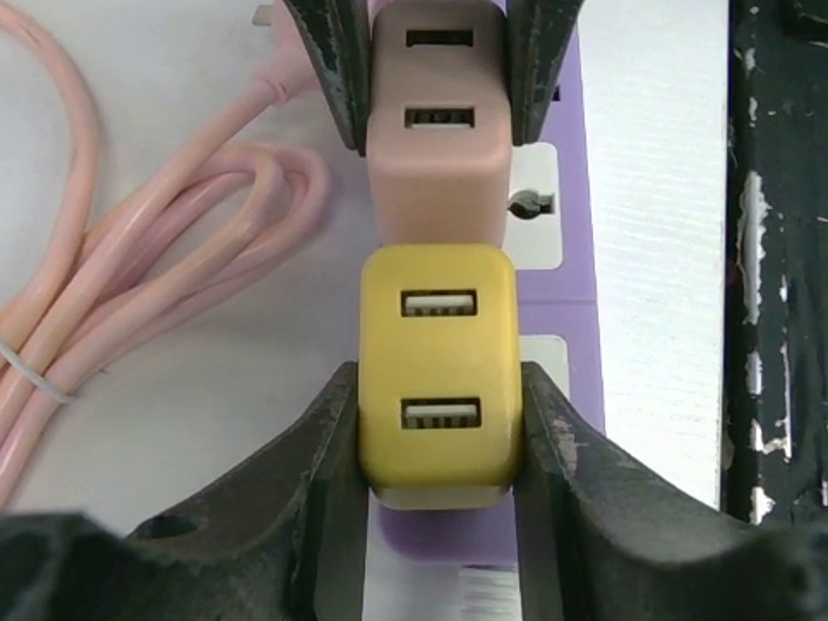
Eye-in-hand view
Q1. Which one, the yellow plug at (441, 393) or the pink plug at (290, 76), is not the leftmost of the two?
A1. The yellow plug.

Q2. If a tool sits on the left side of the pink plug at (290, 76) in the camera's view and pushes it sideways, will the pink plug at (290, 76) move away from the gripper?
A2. No.

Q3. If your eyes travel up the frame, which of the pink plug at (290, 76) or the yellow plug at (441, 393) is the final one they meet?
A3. The pink plug.

